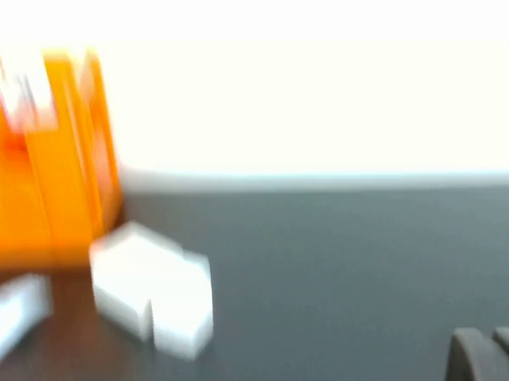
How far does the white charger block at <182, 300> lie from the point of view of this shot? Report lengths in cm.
roughly 35.6 centimeters

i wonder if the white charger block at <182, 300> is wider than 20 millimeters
yes

